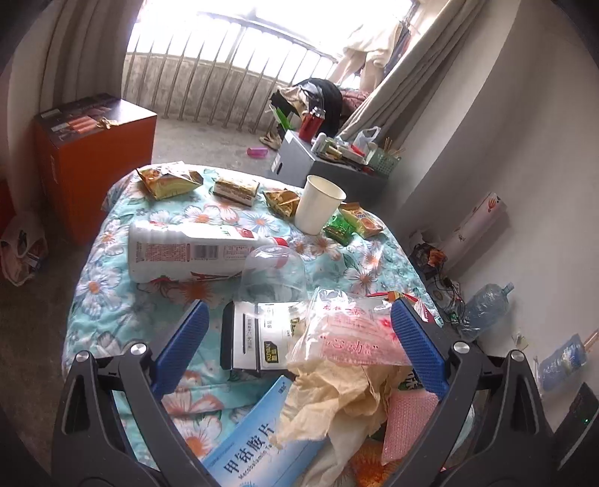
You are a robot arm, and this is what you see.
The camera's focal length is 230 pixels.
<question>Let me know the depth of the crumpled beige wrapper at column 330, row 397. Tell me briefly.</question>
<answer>About 5.8 in from the camera.</answer>
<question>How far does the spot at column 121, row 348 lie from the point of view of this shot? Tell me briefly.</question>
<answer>About 6.0 in.</answer>
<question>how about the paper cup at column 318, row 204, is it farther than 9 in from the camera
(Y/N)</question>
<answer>Y</answer>
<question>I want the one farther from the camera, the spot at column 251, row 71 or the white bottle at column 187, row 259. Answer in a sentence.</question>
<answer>My answer is the spot at column 251, row 71.</answer>
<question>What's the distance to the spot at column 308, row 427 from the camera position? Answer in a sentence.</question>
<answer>The depth is 4.9 in.</answer>
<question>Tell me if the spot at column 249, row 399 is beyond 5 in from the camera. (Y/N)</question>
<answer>Y</answer>
